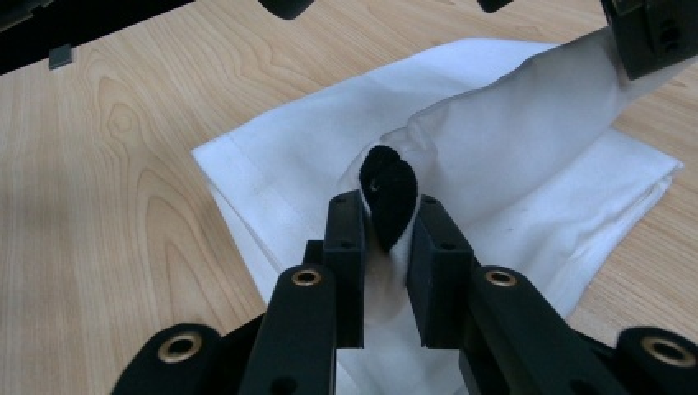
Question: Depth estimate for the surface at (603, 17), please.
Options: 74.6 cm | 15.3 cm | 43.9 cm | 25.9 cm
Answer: 25.9 cm

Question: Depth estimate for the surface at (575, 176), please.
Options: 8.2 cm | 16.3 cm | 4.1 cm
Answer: 16.3 cm

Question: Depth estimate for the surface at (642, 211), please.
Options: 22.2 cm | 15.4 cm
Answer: 15.4 cm

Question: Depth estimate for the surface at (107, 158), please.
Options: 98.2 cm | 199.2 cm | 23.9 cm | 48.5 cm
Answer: 23.9 cm

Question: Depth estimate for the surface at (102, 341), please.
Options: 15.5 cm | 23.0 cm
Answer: 15.5 cm

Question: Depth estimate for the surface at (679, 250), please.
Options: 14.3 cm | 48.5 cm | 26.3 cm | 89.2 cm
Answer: 14.3 cm

